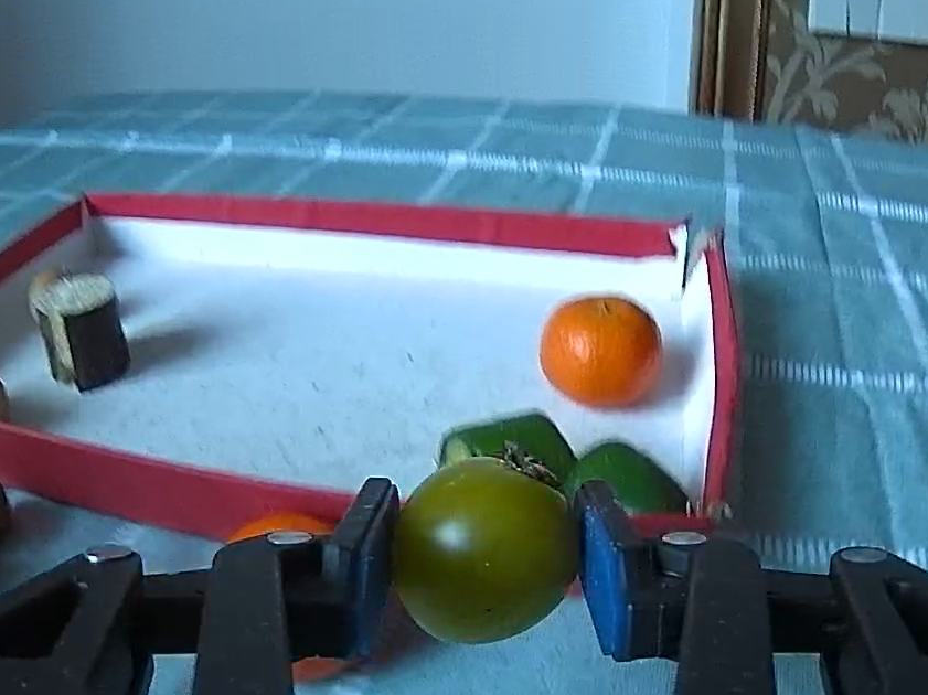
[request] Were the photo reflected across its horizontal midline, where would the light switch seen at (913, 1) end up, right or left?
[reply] right
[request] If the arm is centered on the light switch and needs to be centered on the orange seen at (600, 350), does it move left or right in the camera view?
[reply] left
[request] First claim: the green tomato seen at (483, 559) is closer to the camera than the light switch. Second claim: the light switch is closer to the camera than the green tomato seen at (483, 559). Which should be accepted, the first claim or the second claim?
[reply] the first claim
